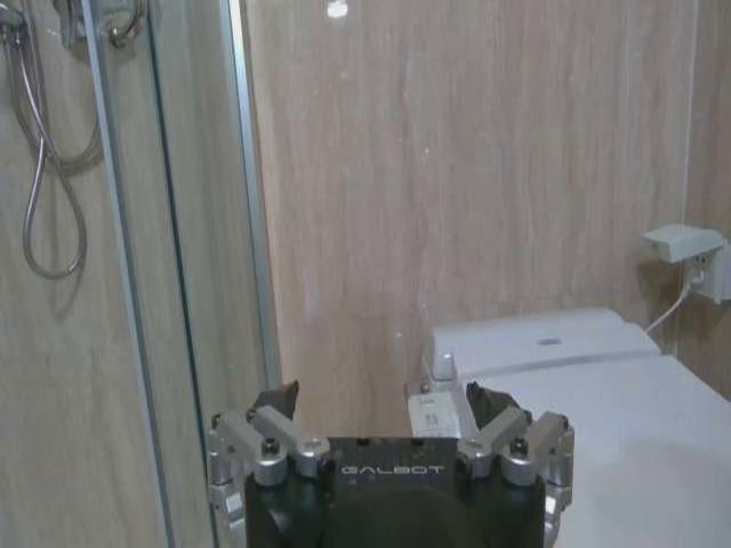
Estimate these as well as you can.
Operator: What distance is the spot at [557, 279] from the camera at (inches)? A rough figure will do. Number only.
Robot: 37
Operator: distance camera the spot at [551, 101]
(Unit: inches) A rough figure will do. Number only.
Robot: 36
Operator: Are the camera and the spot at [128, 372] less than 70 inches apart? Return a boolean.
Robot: True
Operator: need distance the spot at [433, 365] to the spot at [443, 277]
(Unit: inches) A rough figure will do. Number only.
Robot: 8
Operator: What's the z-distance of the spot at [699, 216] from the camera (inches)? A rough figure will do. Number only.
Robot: 36
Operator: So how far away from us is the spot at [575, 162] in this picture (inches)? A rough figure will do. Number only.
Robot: 36
